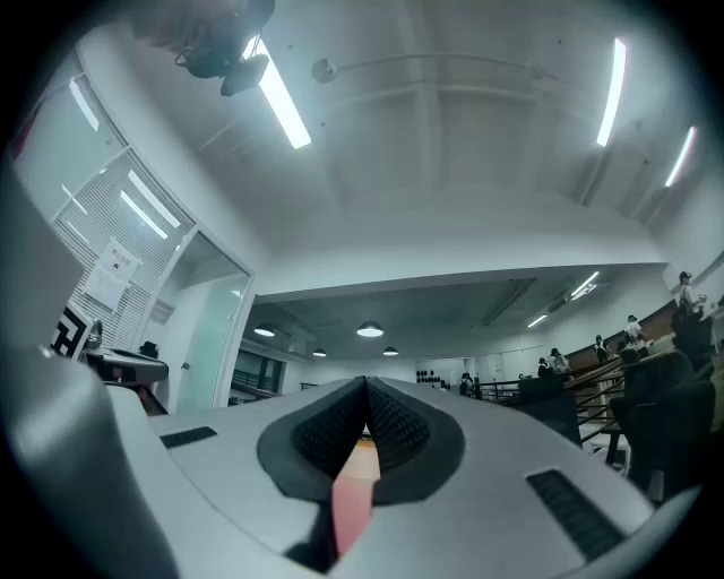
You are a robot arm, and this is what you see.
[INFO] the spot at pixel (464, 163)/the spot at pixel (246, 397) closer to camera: spot at pixel (464, 163)
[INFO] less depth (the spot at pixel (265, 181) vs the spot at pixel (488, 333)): spot at pixel (265, 181)
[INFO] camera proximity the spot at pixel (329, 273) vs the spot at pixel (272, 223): spot at pixel (329, 273)
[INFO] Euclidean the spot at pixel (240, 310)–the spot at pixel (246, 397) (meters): 6.37
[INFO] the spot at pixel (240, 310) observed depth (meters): 2.01
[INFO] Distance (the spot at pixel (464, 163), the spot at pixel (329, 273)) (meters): 2.68
